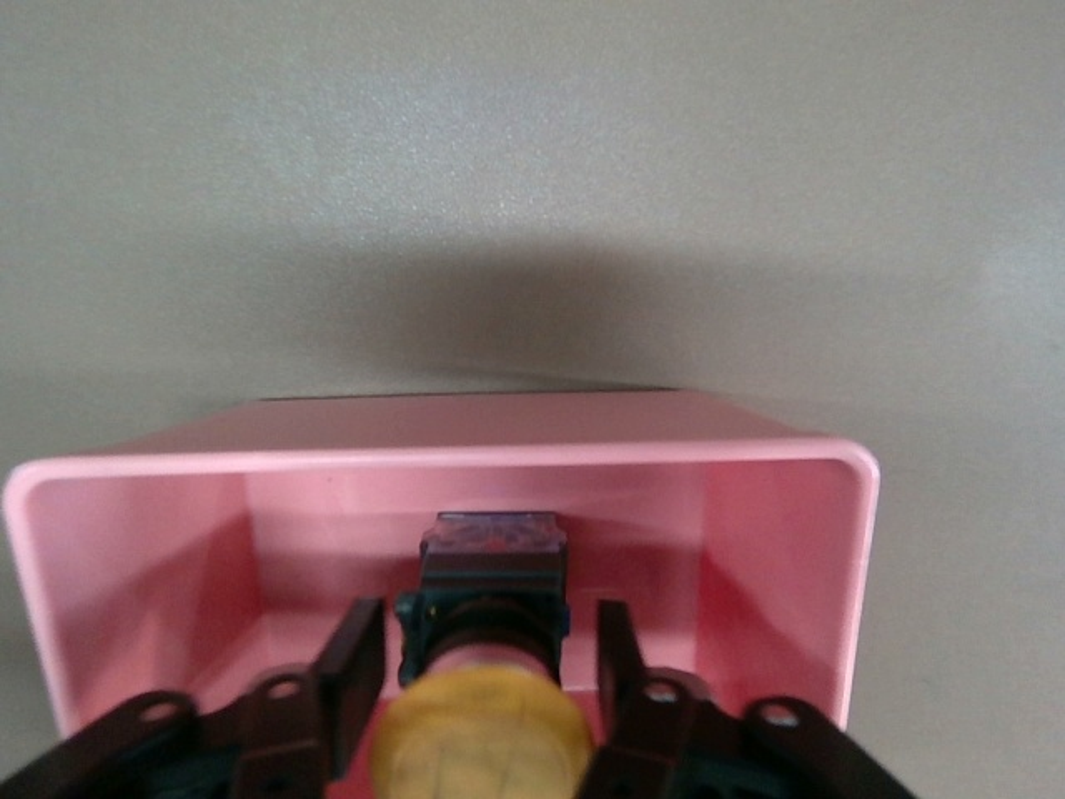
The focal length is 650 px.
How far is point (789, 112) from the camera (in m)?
0.165
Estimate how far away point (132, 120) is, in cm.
15.9
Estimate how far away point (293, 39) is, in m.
0.156
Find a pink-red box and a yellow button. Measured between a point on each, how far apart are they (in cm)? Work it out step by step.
Pink-red box: at (451, 455), depth ≈ 11.1 cm
Yellow button: at (480, 733), depth ≈ 10.6 cm
Difference across the image ≈ 4.6 cm
Depth difference = 11.1 − 10.6 = 0.5 cm
Distance = √(difference across the image² + depth difference²) = √(4.6² + 0.5²) = 4.6 cm
